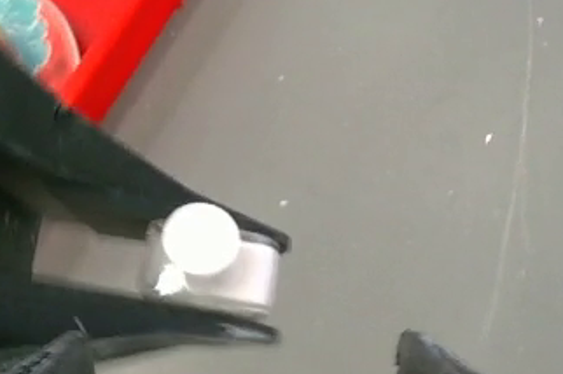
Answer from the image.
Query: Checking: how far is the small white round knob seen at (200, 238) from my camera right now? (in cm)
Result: About 14.9 cm.
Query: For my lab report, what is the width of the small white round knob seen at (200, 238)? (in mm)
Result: About 17 mm.
